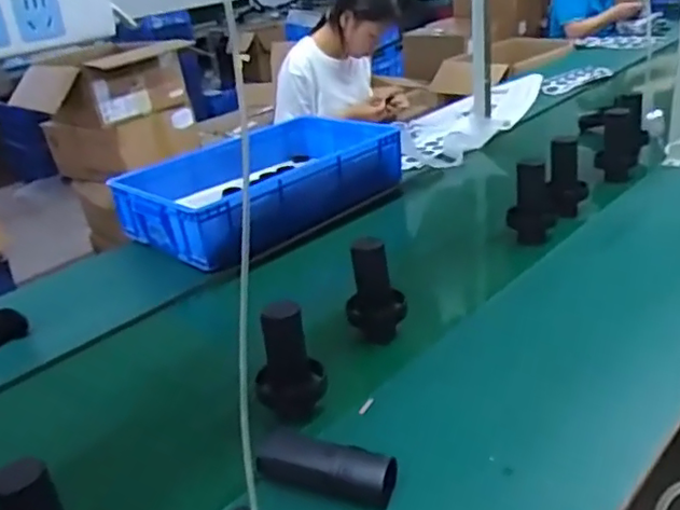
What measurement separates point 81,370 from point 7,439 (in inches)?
6.06

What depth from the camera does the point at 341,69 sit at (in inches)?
80.51

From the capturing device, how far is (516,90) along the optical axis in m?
2.55

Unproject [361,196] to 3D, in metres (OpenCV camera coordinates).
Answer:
(0.054, -0.146, 1.639)

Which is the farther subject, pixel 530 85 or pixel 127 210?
pixel 530 85

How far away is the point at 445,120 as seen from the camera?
7.104 ft

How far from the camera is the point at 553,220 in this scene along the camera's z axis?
1.33m

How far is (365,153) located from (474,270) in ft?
2.00

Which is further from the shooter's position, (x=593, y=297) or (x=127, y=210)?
(x=127, y=210)

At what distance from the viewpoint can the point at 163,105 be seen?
8.510 ft

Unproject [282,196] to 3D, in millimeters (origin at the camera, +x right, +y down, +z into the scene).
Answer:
(-123, -125, 1401)

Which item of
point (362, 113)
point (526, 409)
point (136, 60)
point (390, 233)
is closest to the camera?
point (526, 409)

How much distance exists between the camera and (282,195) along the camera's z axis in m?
1.40

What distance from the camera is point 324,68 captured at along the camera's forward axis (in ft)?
6.70

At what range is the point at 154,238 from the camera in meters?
1.47

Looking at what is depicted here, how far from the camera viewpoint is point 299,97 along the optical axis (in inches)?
78.74

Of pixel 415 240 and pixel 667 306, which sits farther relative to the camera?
pixel 415 240

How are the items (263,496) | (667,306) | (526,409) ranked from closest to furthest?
(263,496), (526,409), (667,306)

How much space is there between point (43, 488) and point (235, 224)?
0.79m

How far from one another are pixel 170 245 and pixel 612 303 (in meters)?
0.90

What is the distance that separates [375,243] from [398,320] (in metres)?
0.14

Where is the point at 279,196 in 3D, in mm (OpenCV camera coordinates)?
(-130, -125, 1394)

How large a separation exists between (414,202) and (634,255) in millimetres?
631
